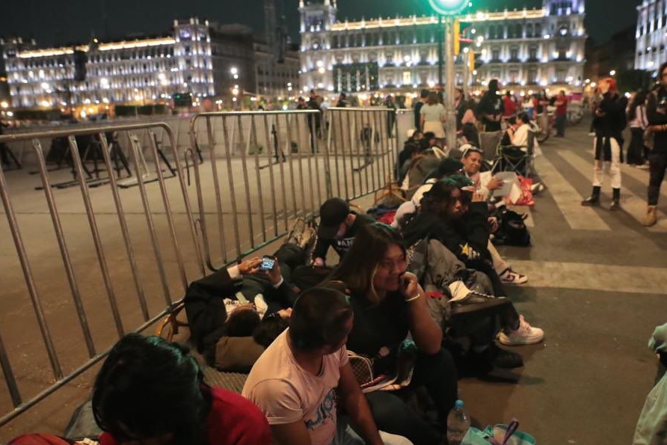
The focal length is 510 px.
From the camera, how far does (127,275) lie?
209 inches

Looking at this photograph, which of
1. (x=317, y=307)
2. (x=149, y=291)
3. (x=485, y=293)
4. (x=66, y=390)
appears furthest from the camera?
(x=149, y=291)

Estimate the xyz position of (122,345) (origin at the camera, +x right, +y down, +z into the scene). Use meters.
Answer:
(-0.64, 0.37, 1.55)

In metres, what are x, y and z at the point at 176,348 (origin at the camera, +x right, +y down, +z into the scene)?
(-0.49, 0.39, 1.58)

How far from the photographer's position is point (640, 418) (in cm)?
280

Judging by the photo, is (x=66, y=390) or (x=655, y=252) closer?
(x=66, y=390)

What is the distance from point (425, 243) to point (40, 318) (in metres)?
2.69

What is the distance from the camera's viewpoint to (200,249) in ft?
14.1

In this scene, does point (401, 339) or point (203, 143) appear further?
point (203, 143)

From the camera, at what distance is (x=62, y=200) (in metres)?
9.79

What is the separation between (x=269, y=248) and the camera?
570 cm

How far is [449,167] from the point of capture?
561 centimetres

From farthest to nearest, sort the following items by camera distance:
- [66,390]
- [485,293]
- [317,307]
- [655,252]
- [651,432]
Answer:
[655,252]
[485,293]
[66,390]
[651,432]
[317,307]

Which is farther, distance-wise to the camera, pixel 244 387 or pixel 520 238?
pixel 520 238

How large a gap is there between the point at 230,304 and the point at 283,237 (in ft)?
7.49

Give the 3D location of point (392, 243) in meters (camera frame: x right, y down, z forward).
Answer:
(0.33, 0.12, 2.80)

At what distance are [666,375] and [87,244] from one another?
637 centimetres

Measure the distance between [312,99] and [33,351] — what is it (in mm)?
13457

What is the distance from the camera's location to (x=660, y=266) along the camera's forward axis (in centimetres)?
548

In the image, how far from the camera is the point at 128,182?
10.5 m

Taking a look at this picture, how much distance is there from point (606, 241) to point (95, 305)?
6041mm

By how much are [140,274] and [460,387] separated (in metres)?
3.41

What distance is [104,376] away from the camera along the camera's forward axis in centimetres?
150
